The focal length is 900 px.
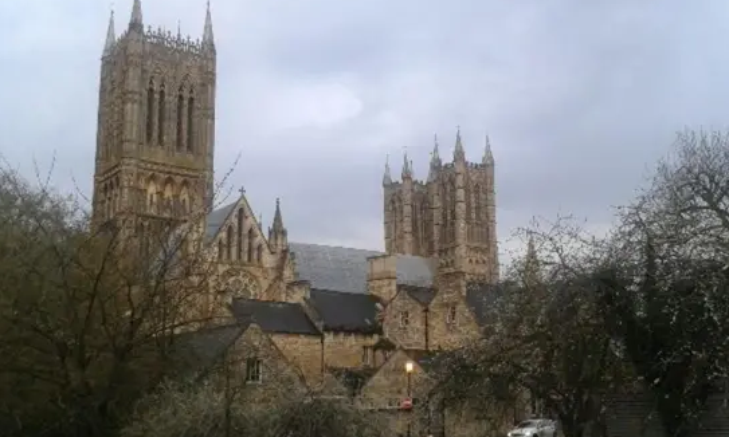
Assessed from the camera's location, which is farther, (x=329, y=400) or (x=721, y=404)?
(x=721, y=404)

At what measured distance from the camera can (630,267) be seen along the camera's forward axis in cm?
2277

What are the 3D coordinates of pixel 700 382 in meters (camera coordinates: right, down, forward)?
(8.24, 4.04, 21.76)

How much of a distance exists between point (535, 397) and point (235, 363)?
911 centimetres

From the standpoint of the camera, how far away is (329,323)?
5073 cm

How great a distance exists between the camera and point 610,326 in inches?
892

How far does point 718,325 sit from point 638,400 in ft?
12.6

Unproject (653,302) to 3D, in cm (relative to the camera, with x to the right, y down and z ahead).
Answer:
(728, 212, 2243)

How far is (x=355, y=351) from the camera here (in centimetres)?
5058

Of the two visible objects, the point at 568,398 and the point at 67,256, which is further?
the point at 568,398

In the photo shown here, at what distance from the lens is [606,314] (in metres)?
22.6

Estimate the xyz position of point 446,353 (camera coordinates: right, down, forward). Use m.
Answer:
(2.56, 4.22, 27.94)

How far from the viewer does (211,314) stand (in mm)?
23296

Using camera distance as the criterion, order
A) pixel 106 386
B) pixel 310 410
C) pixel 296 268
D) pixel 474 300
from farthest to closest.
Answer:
1. pixel 296 268
2. pixel 474 300
3. pixel 106 386
4. pixel 310 410

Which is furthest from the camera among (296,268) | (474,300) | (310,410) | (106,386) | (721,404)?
(296,268)

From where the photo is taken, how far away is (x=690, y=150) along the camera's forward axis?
35.9 meters

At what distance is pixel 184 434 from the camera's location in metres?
14.3

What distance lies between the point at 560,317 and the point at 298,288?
1342 inches

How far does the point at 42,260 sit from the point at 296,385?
8.31 m

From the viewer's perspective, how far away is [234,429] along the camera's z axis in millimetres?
14820

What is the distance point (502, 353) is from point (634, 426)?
3994 mm

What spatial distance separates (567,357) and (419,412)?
6.32 metres

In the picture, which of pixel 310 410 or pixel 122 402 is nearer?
pixel 310 410
